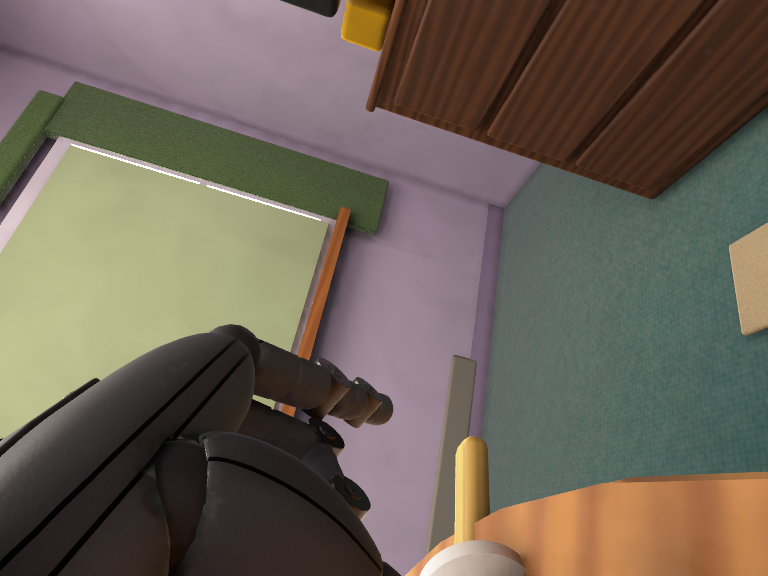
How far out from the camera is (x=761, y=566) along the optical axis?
0.336ft

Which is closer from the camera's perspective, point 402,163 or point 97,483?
point 97,483

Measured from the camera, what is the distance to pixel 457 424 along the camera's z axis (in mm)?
2187

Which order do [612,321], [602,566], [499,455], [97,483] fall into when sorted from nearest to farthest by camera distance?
[97,483], [602,566], [612,321], [499,455]

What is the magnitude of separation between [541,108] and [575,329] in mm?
770

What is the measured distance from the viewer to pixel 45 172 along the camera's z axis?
7.122ft

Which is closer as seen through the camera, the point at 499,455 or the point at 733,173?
the point at 733,173

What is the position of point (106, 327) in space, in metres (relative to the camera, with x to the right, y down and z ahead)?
(-1.056, 0.150, 1.944)

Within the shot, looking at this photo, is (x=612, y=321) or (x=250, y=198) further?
(x=250, y=198)

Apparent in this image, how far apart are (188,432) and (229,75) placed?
8.361 ft

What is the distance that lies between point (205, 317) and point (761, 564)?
2.105 metres

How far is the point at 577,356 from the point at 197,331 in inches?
55.53

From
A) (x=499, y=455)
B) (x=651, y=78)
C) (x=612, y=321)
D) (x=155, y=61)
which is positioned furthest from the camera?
(x=155, y=61)

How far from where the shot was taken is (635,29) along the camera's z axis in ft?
3.356

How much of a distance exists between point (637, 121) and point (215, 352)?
4.402 feet

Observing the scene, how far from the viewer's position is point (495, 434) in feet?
6.766

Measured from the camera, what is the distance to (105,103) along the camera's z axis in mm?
2374

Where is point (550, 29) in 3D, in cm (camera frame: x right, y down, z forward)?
(34.6, -53.7, 106.1)

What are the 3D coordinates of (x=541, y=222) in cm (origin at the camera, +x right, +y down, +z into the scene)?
(68.4, -28.4, 221.8)

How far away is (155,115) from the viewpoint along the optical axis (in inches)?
94.94

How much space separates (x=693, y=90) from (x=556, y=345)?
920 mm

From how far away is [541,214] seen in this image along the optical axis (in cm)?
224.3

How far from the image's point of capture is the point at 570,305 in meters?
1.763
